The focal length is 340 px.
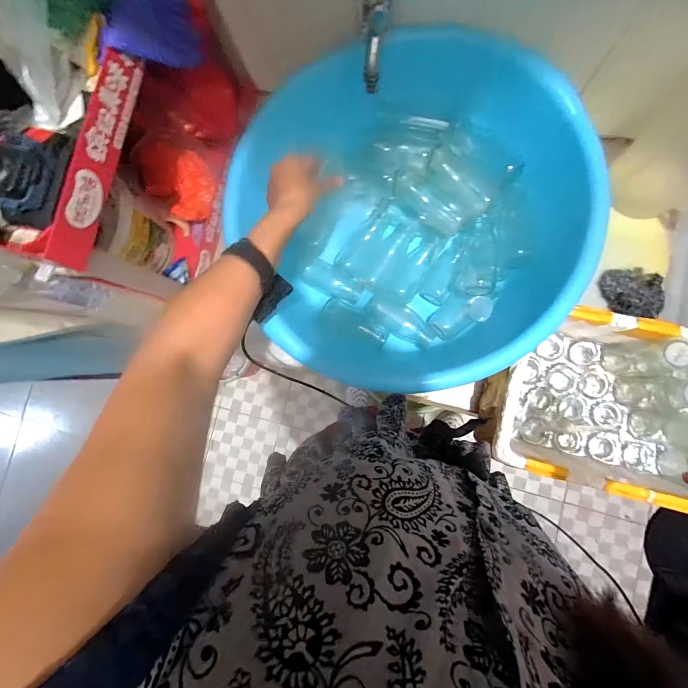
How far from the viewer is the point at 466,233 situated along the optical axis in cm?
66.0

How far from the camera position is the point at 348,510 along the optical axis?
0.718ft

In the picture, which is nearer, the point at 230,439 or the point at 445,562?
the point at 445,562

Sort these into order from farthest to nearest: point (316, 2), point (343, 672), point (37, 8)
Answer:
point (316, 2)
point (37, 8)
point (343, 672)

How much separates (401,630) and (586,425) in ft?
2.073

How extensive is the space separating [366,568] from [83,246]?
0.530 m

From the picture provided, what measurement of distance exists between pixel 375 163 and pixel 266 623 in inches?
29.06

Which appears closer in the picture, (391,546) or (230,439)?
(391,546)

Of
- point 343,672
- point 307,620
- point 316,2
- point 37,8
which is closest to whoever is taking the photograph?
point 343,672

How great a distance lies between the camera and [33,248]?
0.434 meters

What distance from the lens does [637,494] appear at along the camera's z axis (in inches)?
18.97

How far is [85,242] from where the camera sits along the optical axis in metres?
0.462

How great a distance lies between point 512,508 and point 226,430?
4.630 ft

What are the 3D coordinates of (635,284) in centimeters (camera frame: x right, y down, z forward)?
(53.8, -10.9, 61.8)

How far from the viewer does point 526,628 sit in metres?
0.193

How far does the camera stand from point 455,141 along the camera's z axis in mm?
656

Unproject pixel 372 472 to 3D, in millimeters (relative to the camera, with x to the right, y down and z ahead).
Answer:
(21, 96, 251)

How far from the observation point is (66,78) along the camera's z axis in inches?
17.76

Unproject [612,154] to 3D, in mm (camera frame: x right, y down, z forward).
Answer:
(547, -385, 682)

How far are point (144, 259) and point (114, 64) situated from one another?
1.035 feet

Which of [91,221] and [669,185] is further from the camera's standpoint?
[669,185]

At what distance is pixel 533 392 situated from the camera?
0.637 m

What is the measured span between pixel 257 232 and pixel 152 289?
13.81 inches
